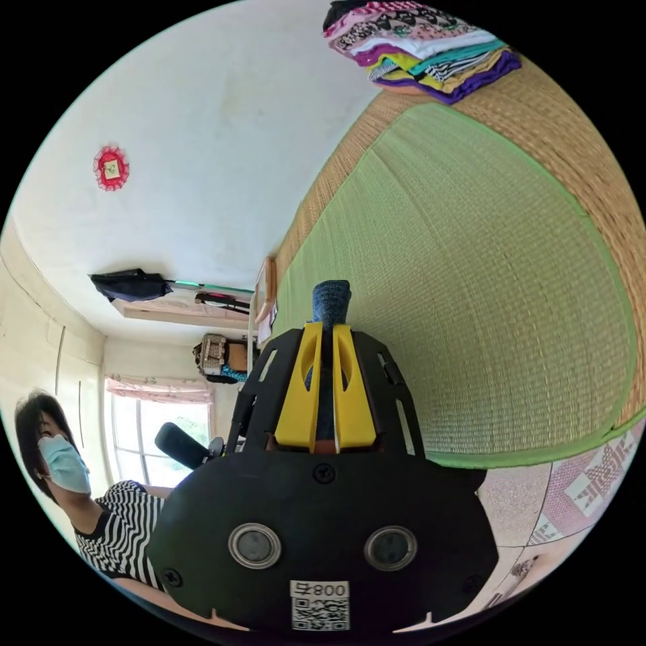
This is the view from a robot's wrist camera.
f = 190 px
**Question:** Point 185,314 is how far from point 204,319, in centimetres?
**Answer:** 36.1 centimetres

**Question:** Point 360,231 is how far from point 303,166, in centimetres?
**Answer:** 75.8 centimetres

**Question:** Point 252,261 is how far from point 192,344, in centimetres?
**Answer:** 320.0 centimetres

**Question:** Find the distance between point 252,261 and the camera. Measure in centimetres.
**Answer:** 163.2 centimetres

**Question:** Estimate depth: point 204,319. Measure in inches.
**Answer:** 113.7 inches

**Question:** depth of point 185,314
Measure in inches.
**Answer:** 106.2 inches

